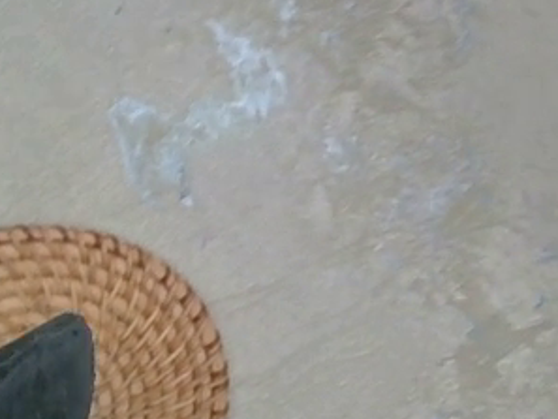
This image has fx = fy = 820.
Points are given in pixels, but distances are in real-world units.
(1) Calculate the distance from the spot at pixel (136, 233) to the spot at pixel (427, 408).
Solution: 12.2cm.
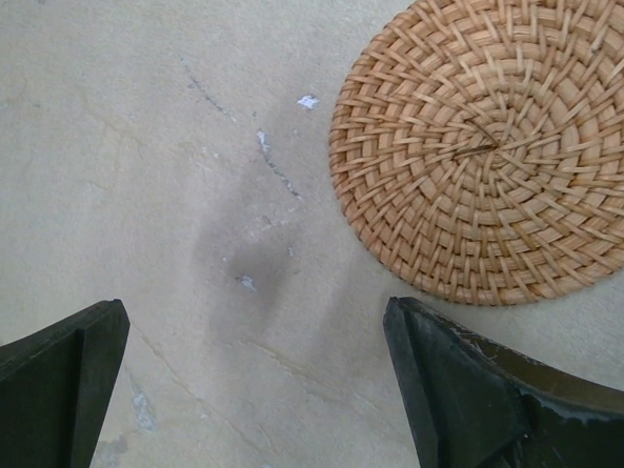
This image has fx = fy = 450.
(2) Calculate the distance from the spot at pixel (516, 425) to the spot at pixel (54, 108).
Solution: 21.1cm.
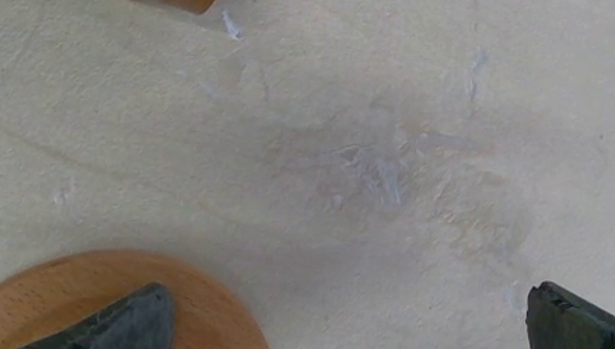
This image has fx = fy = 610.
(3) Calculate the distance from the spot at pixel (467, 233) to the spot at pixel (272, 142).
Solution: 7.8cm.
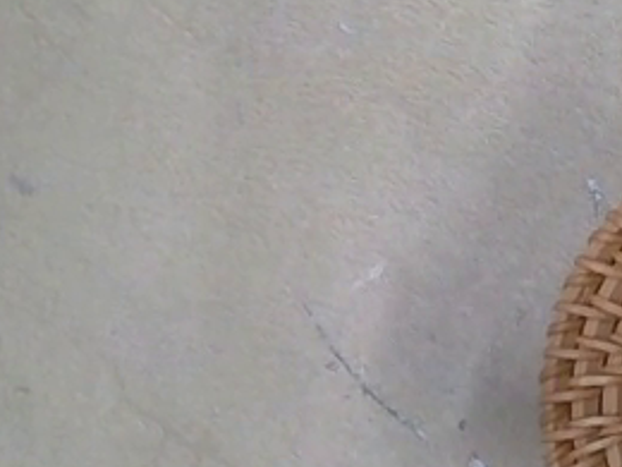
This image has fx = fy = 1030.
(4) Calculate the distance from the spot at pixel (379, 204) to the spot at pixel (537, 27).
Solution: 4.4cm.
